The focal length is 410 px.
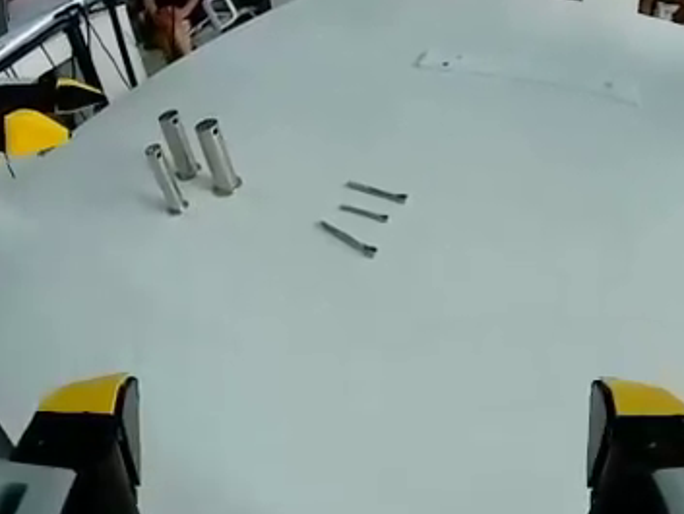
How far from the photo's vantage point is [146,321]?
25.4 centimetres

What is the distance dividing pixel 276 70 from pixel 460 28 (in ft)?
1.05

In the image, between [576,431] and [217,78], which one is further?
[217,78]

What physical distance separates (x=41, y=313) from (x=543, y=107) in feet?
1.70

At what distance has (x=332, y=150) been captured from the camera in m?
0.37

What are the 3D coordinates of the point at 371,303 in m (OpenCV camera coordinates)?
(0.017, 0.028, 0.247)

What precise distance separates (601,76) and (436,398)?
48.6 centimetres

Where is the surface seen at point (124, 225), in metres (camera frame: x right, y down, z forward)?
(-0.192, -0.023, 0.327)

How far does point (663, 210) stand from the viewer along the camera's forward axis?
259mm

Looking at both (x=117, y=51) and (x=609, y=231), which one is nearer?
(x=609, y=231)

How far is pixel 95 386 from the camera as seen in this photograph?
0.08 meters

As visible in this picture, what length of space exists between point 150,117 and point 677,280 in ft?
1.94

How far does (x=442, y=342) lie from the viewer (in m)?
0.22

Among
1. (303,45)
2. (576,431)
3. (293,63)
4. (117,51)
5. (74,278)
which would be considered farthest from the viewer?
(117,51)

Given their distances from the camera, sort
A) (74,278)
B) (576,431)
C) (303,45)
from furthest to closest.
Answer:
(303,45)
(74,278)
(576,431)

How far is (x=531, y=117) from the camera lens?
1.218 feet

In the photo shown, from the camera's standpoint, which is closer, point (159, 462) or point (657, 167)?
point (159, 462)

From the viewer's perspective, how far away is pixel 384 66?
1.624ft

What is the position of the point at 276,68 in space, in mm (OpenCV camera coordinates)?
(-95, -264, 534)

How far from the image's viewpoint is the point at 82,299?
0.891 ft

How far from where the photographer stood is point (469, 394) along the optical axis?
0.650 ft

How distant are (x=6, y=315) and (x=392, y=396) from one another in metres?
0.32

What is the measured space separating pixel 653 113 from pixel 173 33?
7.295ft
